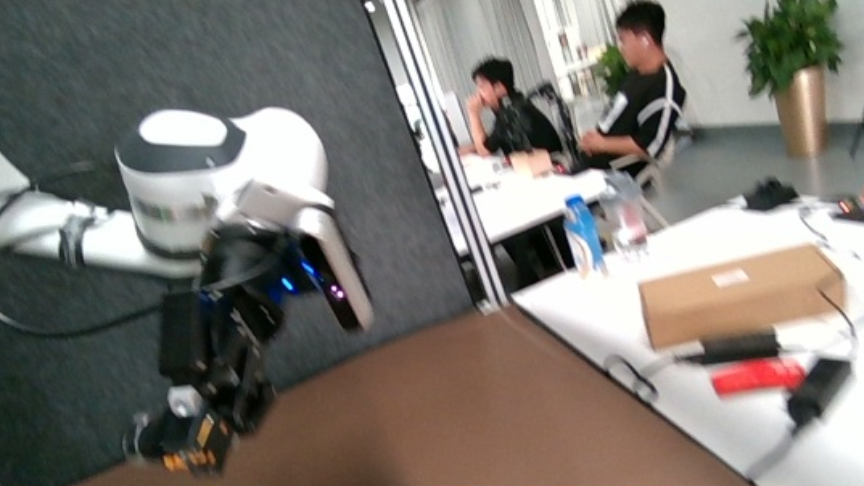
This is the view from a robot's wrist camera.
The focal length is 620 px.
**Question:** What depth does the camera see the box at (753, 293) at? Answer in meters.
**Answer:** 0.970 meters

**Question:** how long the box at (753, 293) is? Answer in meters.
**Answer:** 0.297 meters

